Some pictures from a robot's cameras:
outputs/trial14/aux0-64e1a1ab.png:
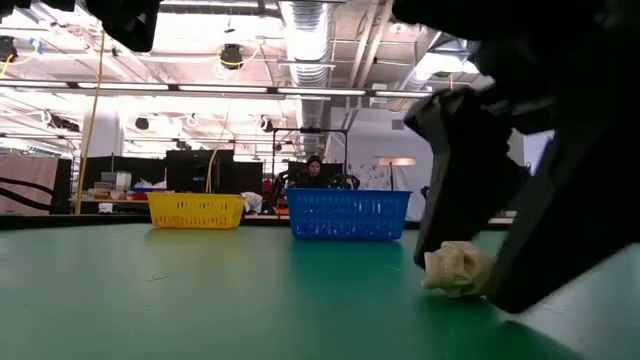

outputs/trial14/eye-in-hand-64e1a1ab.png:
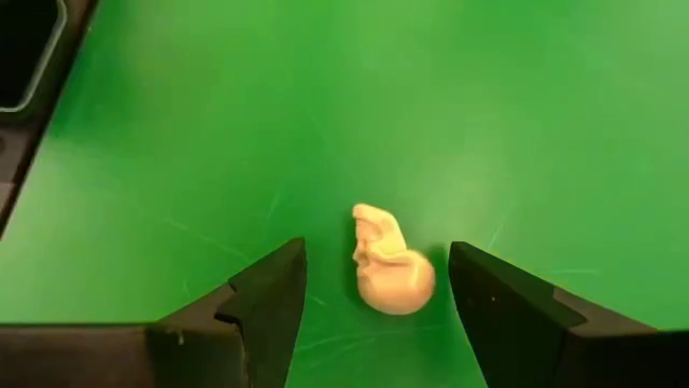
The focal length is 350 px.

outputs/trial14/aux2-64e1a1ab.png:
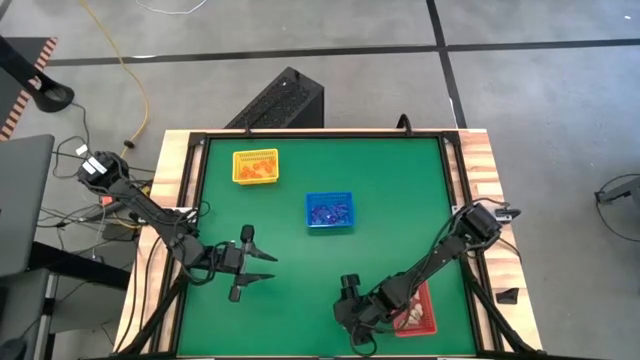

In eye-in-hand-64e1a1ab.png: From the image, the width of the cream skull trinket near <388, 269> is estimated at 22 millimetres.
